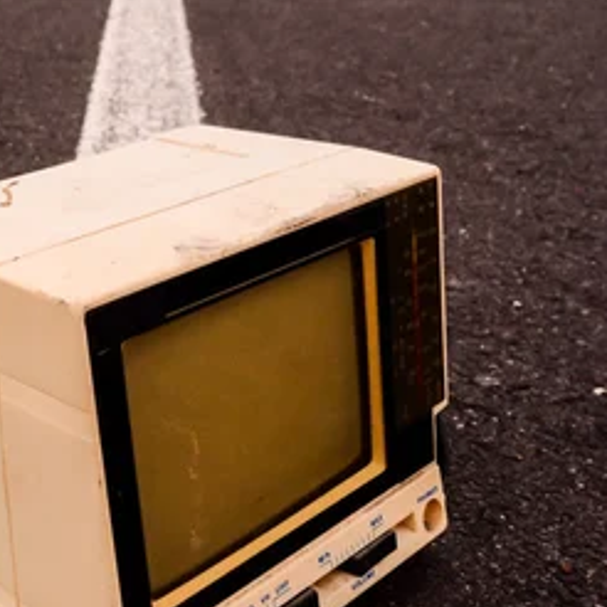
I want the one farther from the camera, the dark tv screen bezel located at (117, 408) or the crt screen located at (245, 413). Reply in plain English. I'd go with the crt screen.
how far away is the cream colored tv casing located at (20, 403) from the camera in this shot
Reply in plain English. The cream colored tv casing located at (20, 403) sits about 0.402m away.
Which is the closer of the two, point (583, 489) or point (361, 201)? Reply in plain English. Closer: point (361, 201)
